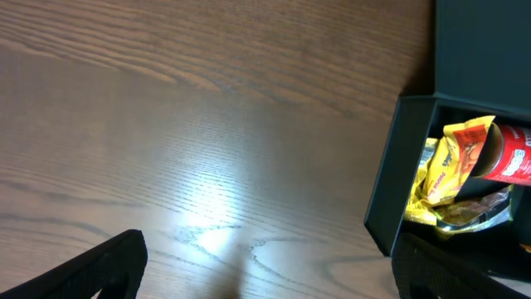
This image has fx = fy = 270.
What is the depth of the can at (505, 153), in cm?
29.9
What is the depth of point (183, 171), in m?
0.38
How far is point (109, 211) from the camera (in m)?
0.39
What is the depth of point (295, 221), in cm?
38.5
